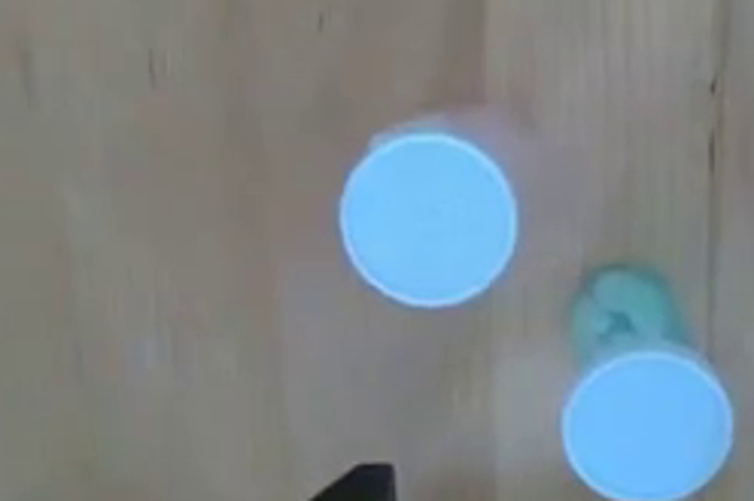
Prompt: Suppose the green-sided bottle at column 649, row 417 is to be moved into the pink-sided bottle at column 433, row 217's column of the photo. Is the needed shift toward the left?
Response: yes

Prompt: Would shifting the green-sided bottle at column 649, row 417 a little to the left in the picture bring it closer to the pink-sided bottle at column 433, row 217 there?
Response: yes

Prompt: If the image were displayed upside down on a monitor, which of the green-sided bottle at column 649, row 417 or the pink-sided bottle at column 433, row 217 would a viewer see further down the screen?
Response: the pink-sided bottle

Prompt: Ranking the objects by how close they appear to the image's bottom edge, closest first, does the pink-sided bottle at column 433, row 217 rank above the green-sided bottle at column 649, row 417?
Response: no

